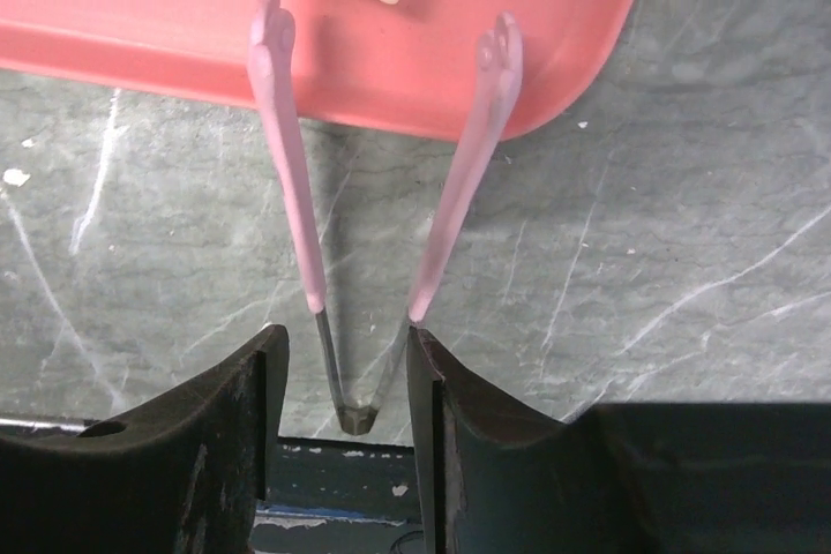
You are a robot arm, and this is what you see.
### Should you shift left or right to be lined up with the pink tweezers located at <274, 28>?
From what I can see, left.

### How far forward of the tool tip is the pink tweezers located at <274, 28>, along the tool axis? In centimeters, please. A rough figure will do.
4 centimeters more.

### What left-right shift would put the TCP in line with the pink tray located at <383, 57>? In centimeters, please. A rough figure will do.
1 centimeter to the right or so.

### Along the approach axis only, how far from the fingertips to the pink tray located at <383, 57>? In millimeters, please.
Roughly 58 millimeters.

